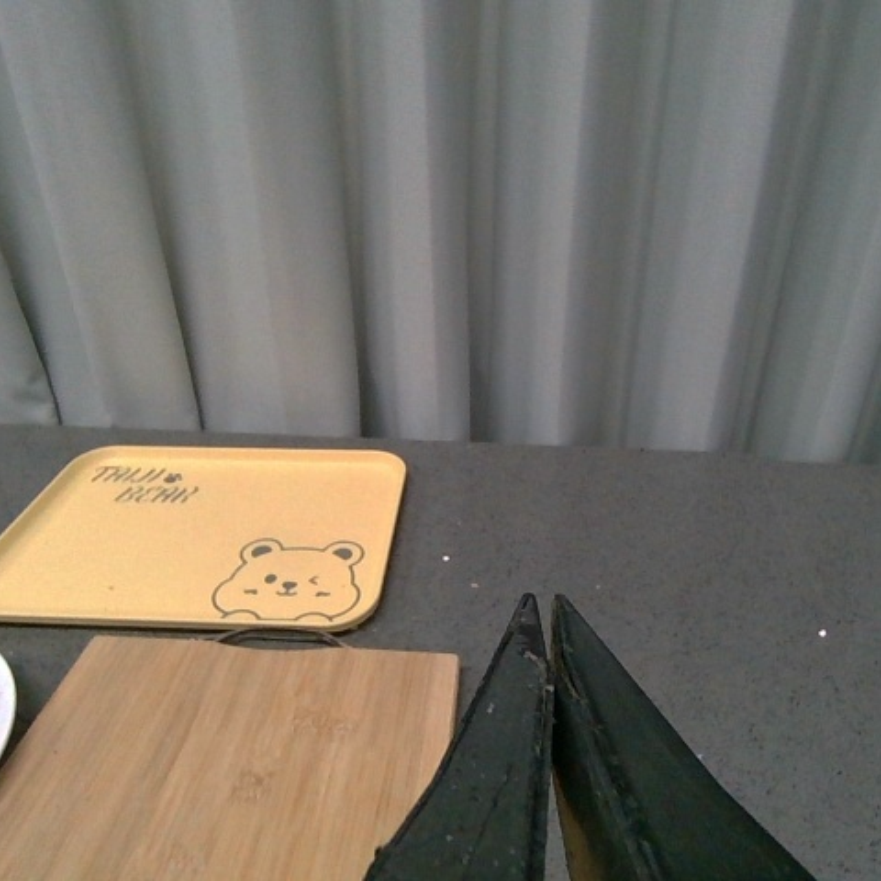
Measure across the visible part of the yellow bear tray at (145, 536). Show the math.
True size ≈ 30.9 cm
Opposite edges: (1, 534), (390, 541)
Size in pixels = √((390 - 1)² + (541 - 534)²) = 389 px
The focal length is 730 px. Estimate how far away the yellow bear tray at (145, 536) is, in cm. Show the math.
Distance = focal length · true size / size in pixels = 730 · 30.9 / 389 = 58.0 cm
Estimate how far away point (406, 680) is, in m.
0.44
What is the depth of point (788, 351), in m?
0.69
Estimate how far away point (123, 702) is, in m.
0.42
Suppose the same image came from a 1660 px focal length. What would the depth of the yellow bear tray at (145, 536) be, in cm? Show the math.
Distance = focal length · true size / size in pixels = 1660 · 30.9 / 389 = 131.9 cm
